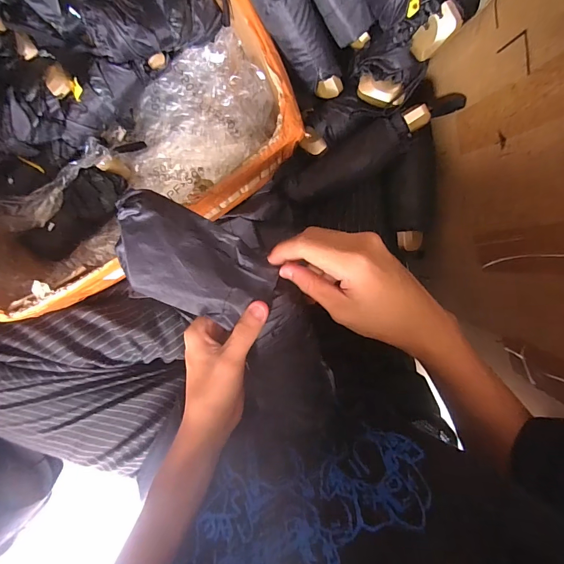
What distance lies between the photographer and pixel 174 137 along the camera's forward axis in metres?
0.527

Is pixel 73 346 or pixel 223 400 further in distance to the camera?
pixel 73 346

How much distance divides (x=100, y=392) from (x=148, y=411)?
0.206ft

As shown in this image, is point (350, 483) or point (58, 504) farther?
point (58, 504)

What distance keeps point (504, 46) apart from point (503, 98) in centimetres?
4.1

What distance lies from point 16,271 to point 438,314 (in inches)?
18.11

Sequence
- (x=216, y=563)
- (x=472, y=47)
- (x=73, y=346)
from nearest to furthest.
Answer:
(x=216, y=563), (x=472, y=47), (x=73, y=346)

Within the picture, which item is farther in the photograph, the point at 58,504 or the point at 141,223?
the point at 58,504

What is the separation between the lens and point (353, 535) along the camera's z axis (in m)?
0.237

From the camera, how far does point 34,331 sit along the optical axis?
436mm

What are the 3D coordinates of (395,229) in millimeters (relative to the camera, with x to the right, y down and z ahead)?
(142, -67, 451)

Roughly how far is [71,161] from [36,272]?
15.4 centimetres

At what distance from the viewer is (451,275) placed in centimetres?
45.3

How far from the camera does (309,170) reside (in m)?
0.407

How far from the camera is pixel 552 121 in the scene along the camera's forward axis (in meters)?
0.269

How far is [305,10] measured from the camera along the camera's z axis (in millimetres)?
341

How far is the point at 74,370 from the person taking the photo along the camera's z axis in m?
0.446

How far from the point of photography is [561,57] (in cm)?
25.1

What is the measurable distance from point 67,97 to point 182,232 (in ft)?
0.932

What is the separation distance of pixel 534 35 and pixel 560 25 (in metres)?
0.023

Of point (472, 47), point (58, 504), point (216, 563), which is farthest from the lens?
point (58, 504)

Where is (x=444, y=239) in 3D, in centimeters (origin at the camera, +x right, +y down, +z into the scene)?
(20.3, -5.5, 45.3)

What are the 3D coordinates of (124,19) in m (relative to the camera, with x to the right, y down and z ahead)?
(-0.179, -0.299, 0.400)
